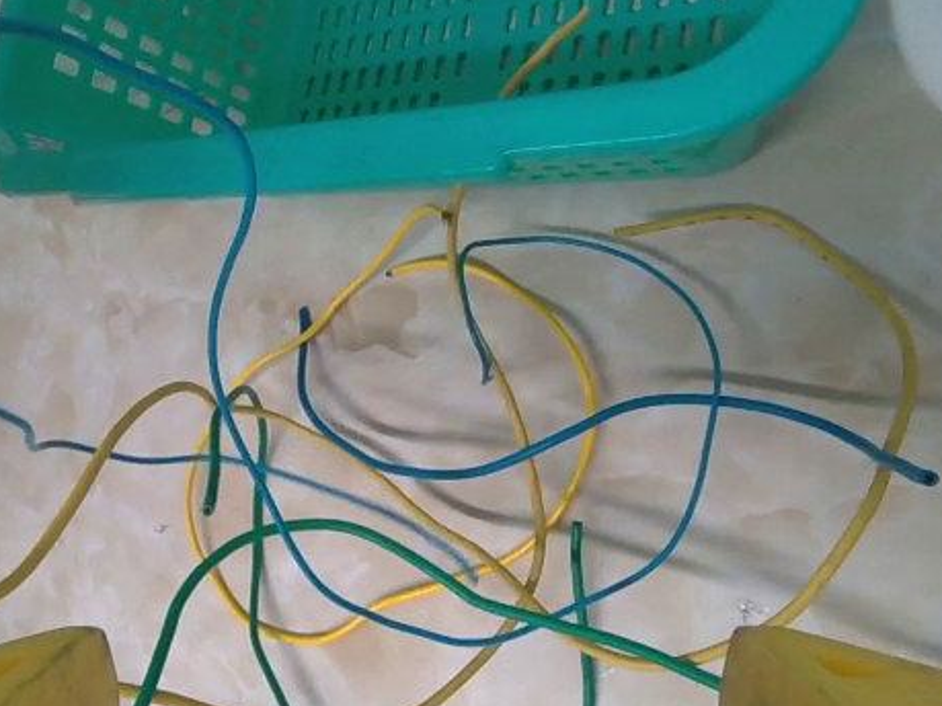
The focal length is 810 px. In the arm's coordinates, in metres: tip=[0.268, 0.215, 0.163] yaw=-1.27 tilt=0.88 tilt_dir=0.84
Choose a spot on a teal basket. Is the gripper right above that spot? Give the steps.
Teal basket: at (374, 154)
Spot straight below the gripper: (712, 616)
Offset right in the image ≈ -0.037 m
Offset up in the image ≈ 0.099 m
Image right, in the arm's axes = (cos(yaw), sin(yaw)) = (cos(-1.27), sin(-1.27)) = (0.296, -0.955)
Image up, in the arm's axes = (-sin(yaw), cos(yaw)) = (0.955, 0.296)
Move = offset right × image right + offset up × image up = -0.037 × (0.296, -0.955) + 0.099 × (0.955, 0.296) = (0.084, 0.065) m
New position = tip + move = (0.268, 0.215) + (0.084, 0.065) = (0.352, 0.280) m
Length of the move = √(0.084² + 0.065²) = 0.106 m
Lined up (within 0.02 m)? 0.106 ≥ 0.02, so no
